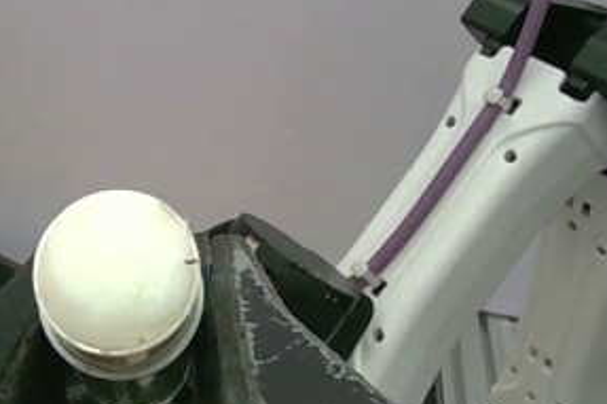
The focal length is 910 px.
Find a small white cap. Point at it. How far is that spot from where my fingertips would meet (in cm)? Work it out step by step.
Where the fingertips would meet: at (148, 252), depth ≈ 14.8 cm
Small white cap: at (119, 269), depth ≈ 10.1 cm
Ahead = object depth - fingertip depth = 10.1 - 14.8 = -4.7 cm
Right of the fingertips ≈ -0.1 cm
Down from the fingertips ≈ -0.6 cm
Distance = √(ahead² + right² + down²) = √((-4.7)² + (-0.1)² + (-0.6)²) = 4.7 cm
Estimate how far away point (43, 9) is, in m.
0.843
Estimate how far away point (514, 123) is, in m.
0.391
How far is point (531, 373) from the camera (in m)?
0.517
